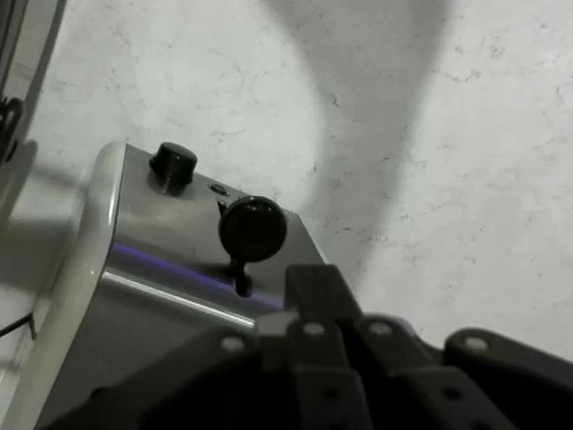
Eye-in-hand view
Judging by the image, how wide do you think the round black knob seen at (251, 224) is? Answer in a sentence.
From the image, the width of the round black knob seen at (251, 224) is estimated at 3.1 centimeters.
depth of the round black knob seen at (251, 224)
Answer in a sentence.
From the look of it, the round black knob seen at (251, 224) is 26.8 centimeters from the camera.
